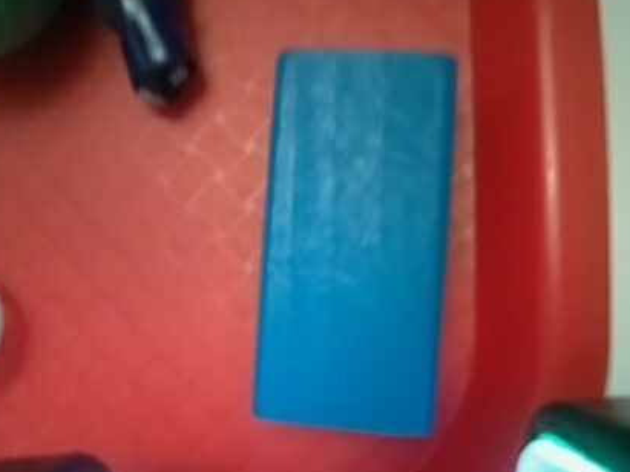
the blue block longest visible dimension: 6.3cm
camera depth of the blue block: 8.4cm
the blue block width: 3.0cm
